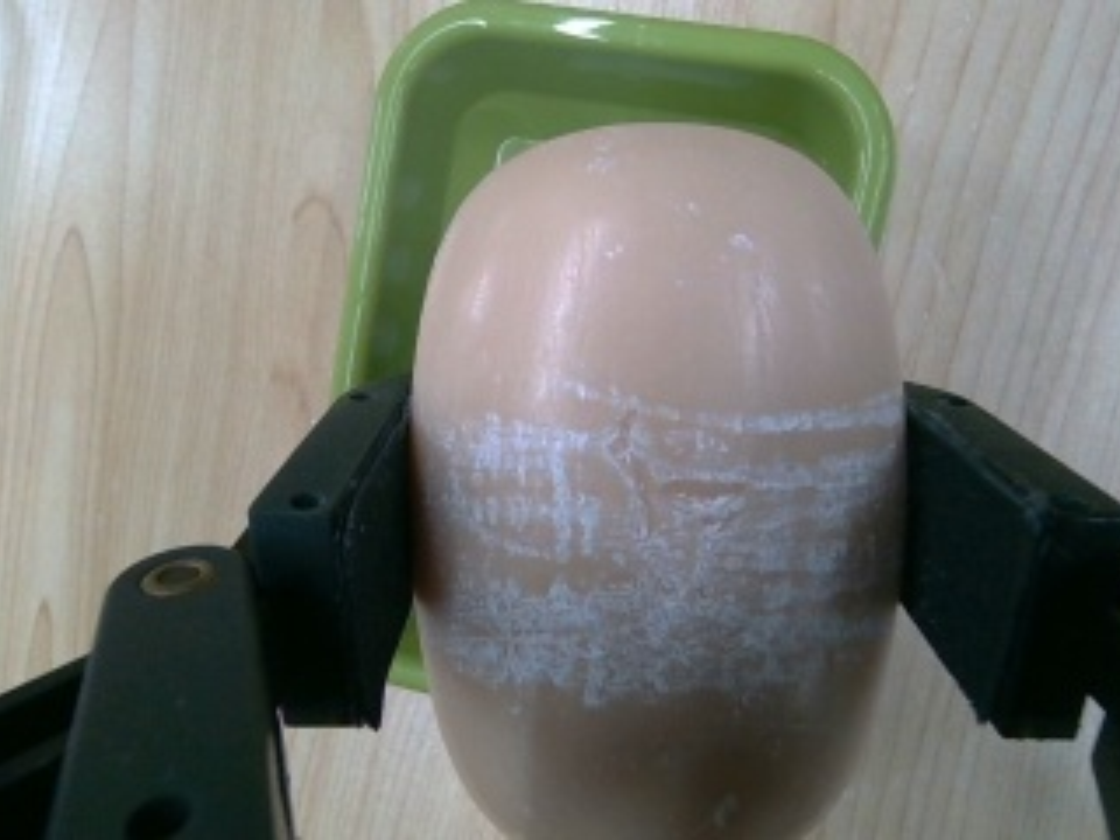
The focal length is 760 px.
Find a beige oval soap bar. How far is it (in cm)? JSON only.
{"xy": [659, 456], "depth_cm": 6.5}
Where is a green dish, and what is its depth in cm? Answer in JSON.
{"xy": [512, 75], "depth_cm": 13.8}
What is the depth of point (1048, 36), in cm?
14.8
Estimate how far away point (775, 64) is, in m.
0.124
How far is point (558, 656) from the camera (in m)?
0.069
